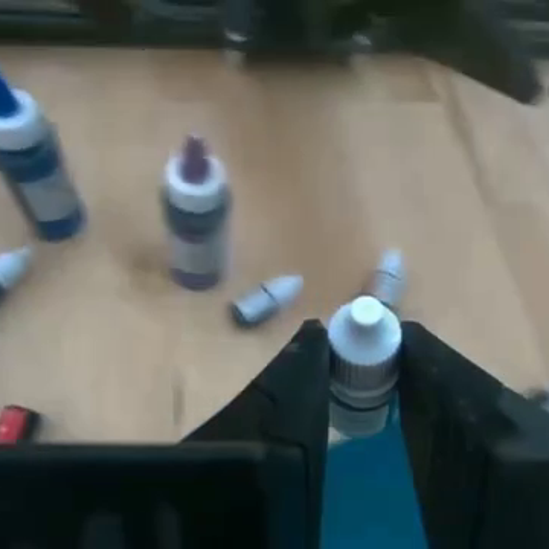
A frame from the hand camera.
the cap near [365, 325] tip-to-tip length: 0.9 in
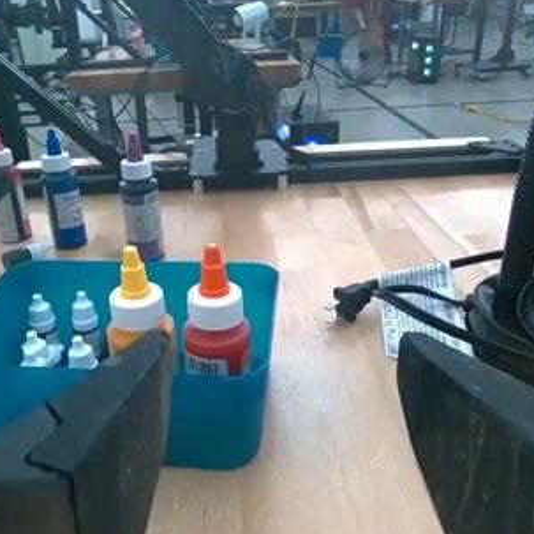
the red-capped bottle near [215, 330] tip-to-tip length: 2.4 in
